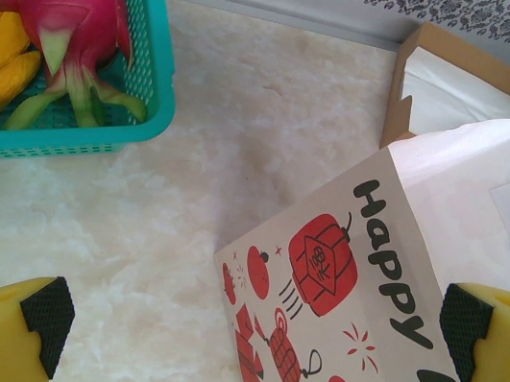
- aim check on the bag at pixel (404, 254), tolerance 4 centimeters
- no
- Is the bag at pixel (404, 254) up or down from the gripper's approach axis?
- down
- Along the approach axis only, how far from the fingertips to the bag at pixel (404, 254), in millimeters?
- 46 millimeters
